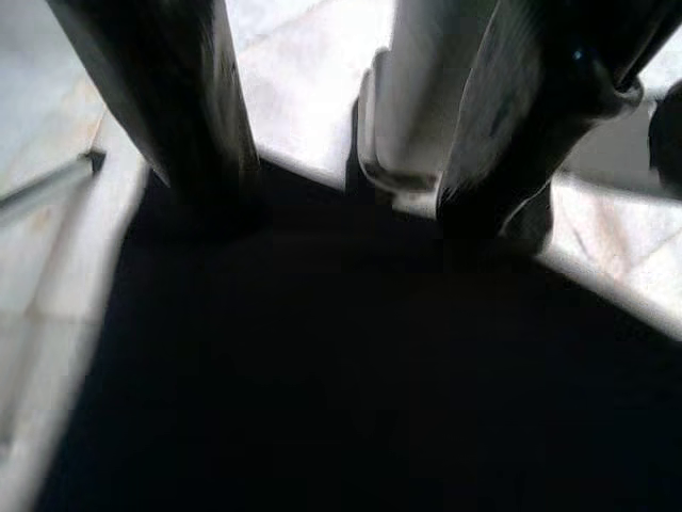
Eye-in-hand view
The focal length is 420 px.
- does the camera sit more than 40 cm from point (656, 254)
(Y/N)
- Y
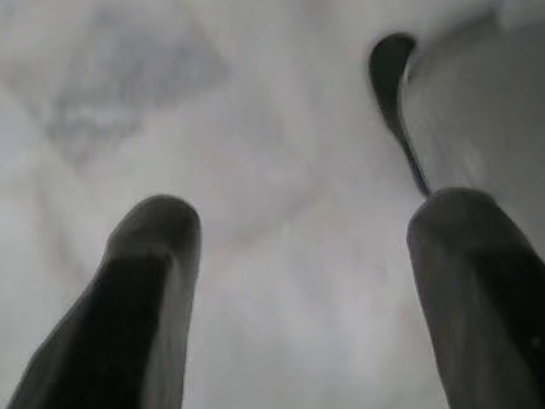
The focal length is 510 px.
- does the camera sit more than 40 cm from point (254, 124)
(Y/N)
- Y
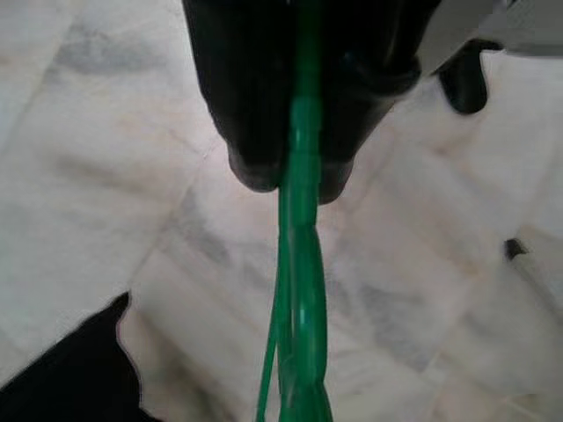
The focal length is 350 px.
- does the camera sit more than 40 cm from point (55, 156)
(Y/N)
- Y
